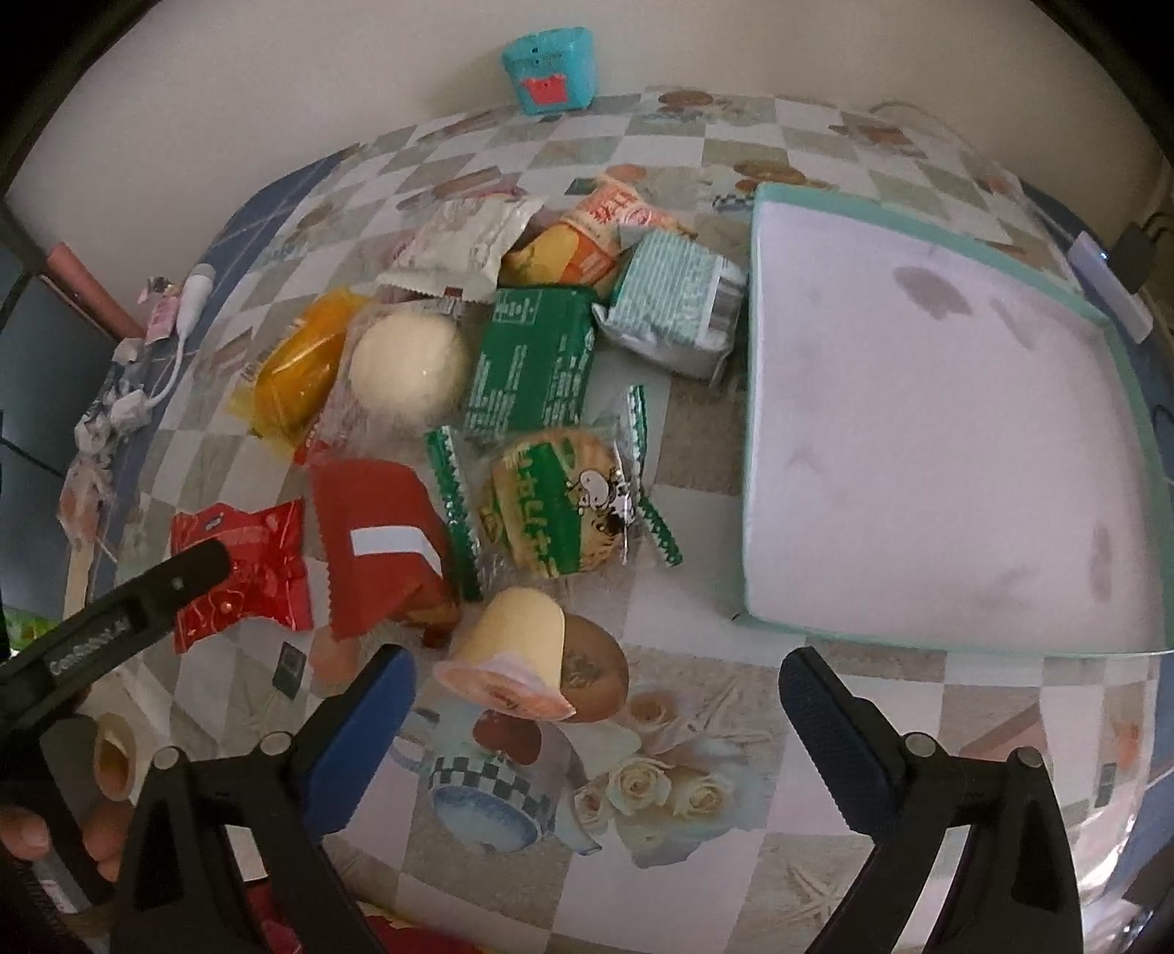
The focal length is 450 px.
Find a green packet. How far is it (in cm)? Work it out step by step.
Pixel: (552, 501)
Endpoints: (538, 430), (570, 573)
Size in the image = √((570 − 538)² + (573 − 430)²) = 147 px
True size ≈ 4.9 cm
Depth = focal length × true size ÷ size in the image = 450 × 4.9 ÷ 147 = 15.0 cm
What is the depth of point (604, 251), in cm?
18.8
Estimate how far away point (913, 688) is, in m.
0.13
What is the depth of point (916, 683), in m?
0.13
